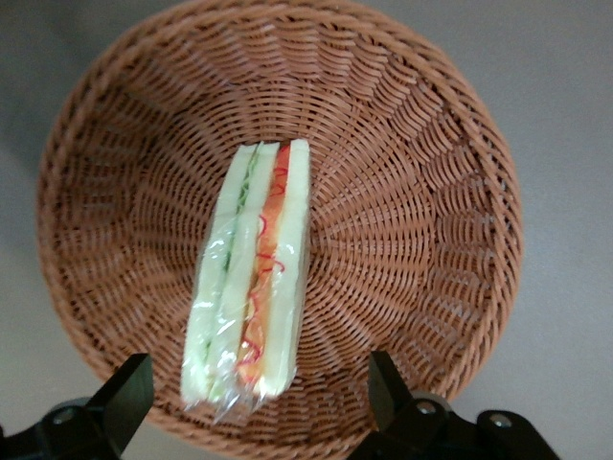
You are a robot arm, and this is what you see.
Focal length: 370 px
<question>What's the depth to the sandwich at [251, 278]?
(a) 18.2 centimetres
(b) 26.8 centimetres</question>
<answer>a</answer>
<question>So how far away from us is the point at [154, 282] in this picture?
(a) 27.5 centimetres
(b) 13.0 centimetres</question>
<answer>a</answer>
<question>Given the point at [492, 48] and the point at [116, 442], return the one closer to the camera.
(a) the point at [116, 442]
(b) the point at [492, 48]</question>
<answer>a</answer>
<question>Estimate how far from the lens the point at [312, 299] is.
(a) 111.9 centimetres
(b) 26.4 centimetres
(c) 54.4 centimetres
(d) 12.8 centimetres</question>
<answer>b</answer>
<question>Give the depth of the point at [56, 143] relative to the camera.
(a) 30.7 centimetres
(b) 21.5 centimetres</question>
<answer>b</answer>
